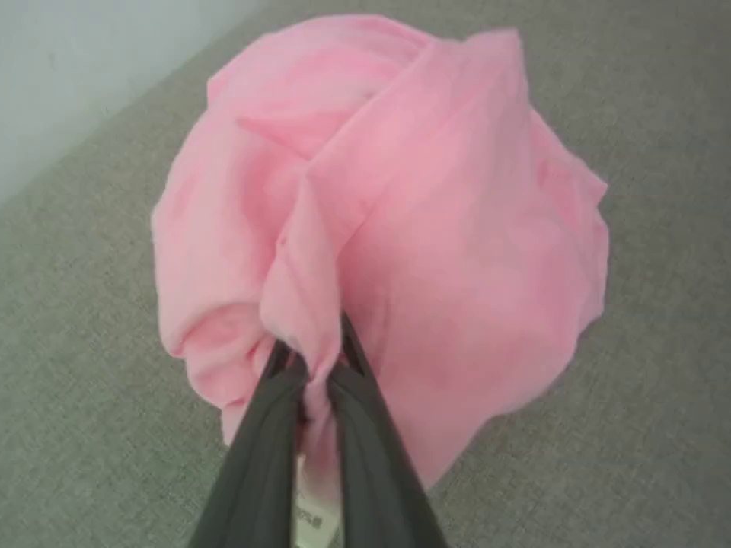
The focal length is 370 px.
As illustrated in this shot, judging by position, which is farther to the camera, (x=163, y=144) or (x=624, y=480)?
(x=163, y=144)

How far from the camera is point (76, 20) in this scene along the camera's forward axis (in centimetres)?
26.4

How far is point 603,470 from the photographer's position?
147 millimetres

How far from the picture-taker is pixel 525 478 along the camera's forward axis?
0.472 feet

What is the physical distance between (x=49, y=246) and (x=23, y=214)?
0.042 m

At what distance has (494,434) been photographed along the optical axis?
0.490 feet

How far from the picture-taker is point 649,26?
10.31 inches

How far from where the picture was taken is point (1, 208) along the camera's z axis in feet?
0.695

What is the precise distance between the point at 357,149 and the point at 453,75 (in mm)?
35

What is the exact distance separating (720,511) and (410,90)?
0.191 meters

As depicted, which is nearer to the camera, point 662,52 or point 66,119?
point 662,52

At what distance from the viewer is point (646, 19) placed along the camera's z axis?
0.872 feet

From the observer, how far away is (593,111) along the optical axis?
0.222 meters

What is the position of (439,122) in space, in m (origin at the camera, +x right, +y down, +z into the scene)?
(0.020, -0.042, 0.104)

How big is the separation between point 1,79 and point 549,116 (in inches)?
15.17

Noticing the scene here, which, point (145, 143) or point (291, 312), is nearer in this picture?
point (291, 312)

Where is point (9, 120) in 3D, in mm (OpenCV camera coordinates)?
(-287, -124, 263)

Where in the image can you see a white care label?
[311,517]
